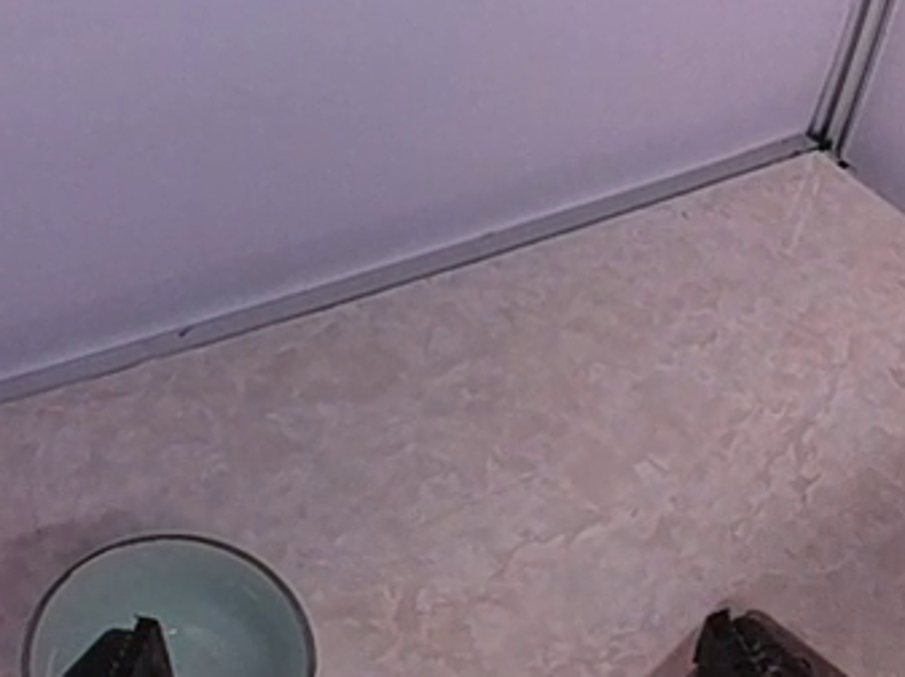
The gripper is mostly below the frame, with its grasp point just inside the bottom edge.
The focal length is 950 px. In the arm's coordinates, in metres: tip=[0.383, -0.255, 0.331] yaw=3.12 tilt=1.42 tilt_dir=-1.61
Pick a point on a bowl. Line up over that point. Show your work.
Bowl: pixel (240, 643)
Spot straight below the gripper: below the image
Gap right in the image ≈ -0.053 m
Gap up in the image ≈ 0.156 m
Image right, in the arm's axes = (cos(yaw), sin(yaw)) = (cos(3.12), sin(3.12)) = (-1.000, 0.022)
Image up, in the arm's axes = (-sin(yaw), cos(yaw)) = (-0.022, -1.000)
Move = gap right · image right + gap up · image up = -0.053 · (-1.000, 0.022) + 0.156 · (-0.022, -1.000) = (0.050, -0.157) m
Goal = tip + move = (0.383, -0.255) + (0.050, -0.157) = (0.433, -0.412) m
Length of the move = √(0.050² + (-0.157)²) = 0.165 m
Already lined up (within 0.02 m)? 0.165 ≥ 0.02, so no
